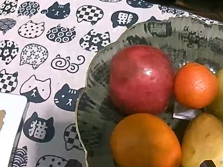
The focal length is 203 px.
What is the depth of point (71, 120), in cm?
21.8
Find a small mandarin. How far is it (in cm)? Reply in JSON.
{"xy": [195, 84], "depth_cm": 17.7}
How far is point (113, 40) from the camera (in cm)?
26.1
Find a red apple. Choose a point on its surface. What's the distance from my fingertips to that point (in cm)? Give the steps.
Where the fingertips would meet: at (138, 162), depth ≈ 13.1 cm
Red apple: at (141, 78), depth ≈ 17.0 cm
Ahead = object depth - fingertip depth = 17.0 - 13.1 = 3.9 cm
Right of the fingertips ≈ 0.2 cm
Down from the fingertips ≈ -6.1 cm
Distance = √(ahead² + right² + down²) = √(3.9² + 0.2² + (-6.1)²) = 7.2 cm
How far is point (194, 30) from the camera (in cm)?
26.9
